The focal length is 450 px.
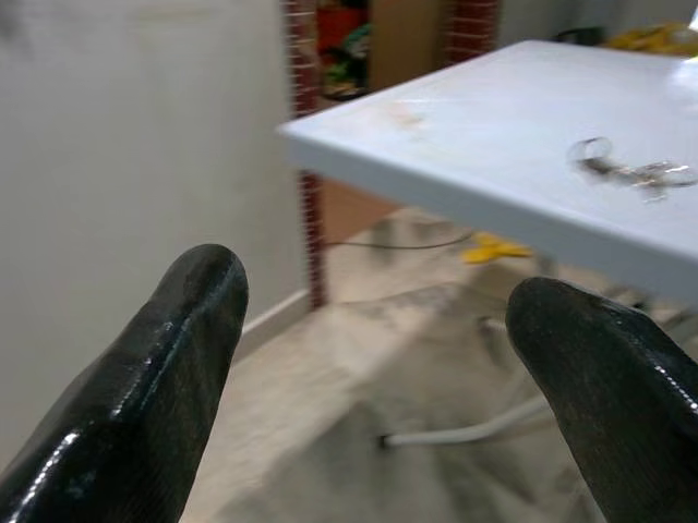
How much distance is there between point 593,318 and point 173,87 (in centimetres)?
89.2

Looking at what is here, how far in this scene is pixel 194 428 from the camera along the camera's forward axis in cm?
7.4

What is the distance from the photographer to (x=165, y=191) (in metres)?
0.869

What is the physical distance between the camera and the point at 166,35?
786 mm

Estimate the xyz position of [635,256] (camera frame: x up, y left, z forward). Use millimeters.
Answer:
(4, -216, 332)

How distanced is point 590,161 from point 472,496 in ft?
2.398

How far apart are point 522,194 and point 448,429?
769 mm

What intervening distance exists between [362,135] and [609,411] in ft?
1.505

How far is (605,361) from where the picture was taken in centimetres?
7.4

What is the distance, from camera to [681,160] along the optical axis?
42.7cm

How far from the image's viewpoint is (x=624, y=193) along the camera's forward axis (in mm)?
376

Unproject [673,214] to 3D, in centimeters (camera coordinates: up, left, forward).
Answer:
(3.7, -25.4, 34.4)

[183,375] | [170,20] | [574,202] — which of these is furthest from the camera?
[170,20]

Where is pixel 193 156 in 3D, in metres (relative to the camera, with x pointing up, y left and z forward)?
(0.210, 0.312, 0.885)

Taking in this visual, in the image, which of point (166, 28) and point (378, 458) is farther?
point (378, 458)

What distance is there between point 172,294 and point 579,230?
1.146 feet

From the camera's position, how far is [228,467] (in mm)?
940

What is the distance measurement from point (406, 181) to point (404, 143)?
0.059 metres

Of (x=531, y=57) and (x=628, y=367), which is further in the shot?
(x=531, y=57)

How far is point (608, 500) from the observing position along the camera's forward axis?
0.073 metres

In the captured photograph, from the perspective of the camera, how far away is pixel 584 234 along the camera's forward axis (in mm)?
350

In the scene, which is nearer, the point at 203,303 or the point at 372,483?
the point at 203,303

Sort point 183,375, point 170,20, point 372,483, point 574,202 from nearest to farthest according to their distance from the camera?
1. point 183,375
2. point 574,202
3. point 170,20
4. point 372,483
